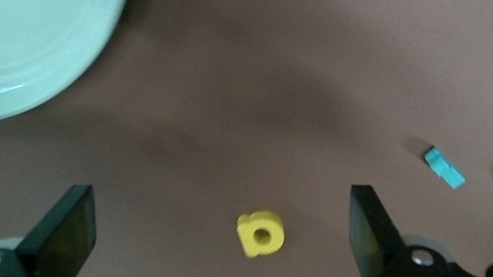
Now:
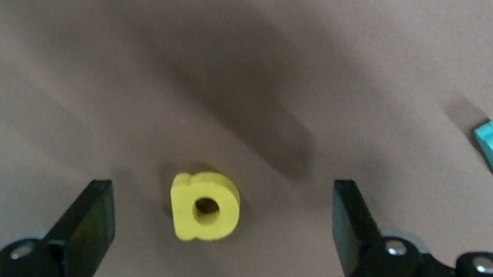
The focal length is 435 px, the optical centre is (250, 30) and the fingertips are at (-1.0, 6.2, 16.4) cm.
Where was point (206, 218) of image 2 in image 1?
[262, 241]
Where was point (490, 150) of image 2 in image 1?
[437, 166]
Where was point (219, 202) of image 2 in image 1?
[269, 230]
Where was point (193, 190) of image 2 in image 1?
[252, 224]
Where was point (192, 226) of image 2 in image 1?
[254, 247]
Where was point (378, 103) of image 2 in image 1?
[359, 150]
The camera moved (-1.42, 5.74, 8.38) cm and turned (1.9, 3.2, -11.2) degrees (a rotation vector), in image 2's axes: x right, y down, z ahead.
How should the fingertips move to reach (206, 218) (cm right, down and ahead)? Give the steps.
In image 1: (262, 241)
Lens distortion: small
Corrected for the turn = (262, 241) rotated by (-1.9, -3.2, 11.2) degrees = (194, 256)
Parallax in y = 256 - 218 = 38 px
Pixels from centre = 256 - 30 = 226 px
Depth = (focal length * move down - pixels from centre * move ahead) / parallax = (435 * 5.74 - 226 * 8.38) / 38 = (2496.9 - 1893.88) / 38 = 603.02 / 38 = 15.9 cm
Right of the camera = (x - centre x) * depth / focal length = (206 - 250) * 15.9 / 435 = -1.6 cm
Down from the camera = (y - centre y) * depth / focal length = (218 - 30) * 15.9 / 435 = 6.9 cm
From the fingertips = (right, down, depth) - fingertips = (-1.6, 6.9, 15.9) - (-1.0, 6.2, 16.4) = (-0.6, 0.7, -0.5) cm
Is that point where the fingertips would close? yes
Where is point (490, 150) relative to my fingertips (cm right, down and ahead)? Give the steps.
In image 1: (437, 166)
Lens distortion: small
Corrected for the turn = (437, 166) rotated by (-1.9, -3.2, 11.2) degrees = (380, 210)
Parallax in x = 380 - 490 = -110 px
Pixels from centre = 380 - 250 = 130 px
Depth = (focal length * move right - pixels from centre * move ahead) / parallax = (435 * (-1.42) - 130 * 8.38) / (-110) = (-617.7 - 1089.4) / (-110) = -1707.1 / (-110) = 15.5 cm
Right of the camera = (x - centre x) * depth / focal length = (490 - 250) * 15.5 / 435 = 8.6 cm
Down from the camera = (y - centre y) * depth / focal length = (150 - 30) * 15.5 / 435 = 4.3 cm
From the fingertips = (right, down, depth) - fingertips = (8.6, 4.3, 15.5) - (-1.0, 6.2, 16.4) = (9.6, -1.9, -0.9) cm
Is that point where the fingertips would close? no
